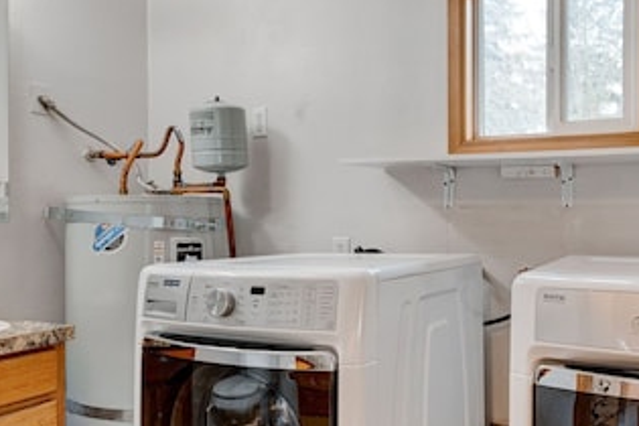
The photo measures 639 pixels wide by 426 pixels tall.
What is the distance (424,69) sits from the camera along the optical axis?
86.8 inches

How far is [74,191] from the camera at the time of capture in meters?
2.63

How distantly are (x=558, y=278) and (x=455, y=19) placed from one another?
1.28 m

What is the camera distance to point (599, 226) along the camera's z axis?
6.10 ft

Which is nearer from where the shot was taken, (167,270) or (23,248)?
(167,270)

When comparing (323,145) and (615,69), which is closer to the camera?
(615,69)

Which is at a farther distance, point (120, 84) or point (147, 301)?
point (120, 84)

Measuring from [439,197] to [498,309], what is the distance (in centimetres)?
46

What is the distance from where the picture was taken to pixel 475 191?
2.09 m

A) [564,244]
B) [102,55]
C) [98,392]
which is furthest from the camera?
[102,55]

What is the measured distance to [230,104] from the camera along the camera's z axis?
2.69 meters

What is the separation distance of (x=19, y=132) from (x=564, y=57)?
2.00m

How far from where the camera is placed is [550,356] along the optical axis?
1.13m

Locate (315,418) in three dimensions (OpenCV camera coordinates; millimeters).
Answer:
(-1, 458, 1335)

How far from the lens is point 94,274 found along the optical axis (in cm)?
229

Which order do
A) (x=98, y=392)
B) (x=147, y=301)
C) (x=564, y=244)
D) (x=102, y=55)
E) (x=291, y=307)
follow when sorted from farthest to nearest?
(x=102, y=55) → (x=98, y=392) → (x=564, y=244) → (x=147, y=301) → (x=291, y=307)

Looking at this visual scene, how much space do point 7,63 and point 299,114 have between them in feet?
3.33

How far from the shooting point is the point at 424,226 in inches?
86.3

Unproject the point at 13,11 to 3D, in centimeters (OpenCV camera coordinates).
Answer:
(-107, -72, 243)

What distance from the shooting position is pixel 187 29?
2.84m

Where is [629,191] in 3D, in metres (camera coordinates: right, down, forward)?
(1.02, -0.07, 1.81)

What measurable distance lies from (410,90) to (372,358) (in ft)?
4.06

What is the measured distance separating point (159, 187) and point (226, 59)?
626 mm
